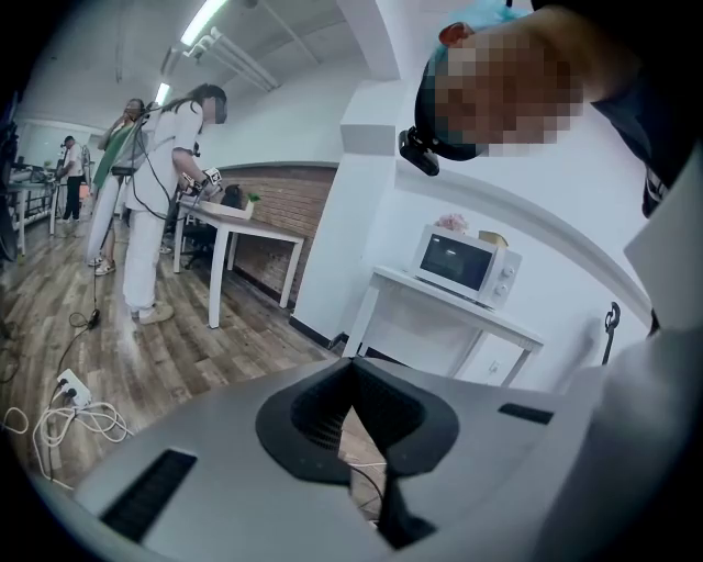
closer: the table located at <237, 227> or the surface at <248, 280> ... table located at <237, 227>
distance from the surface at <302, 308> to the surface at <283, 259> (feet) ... 2.0
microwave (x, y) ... <460, 262>
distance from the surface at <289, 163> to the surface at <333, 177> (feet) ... 1.8
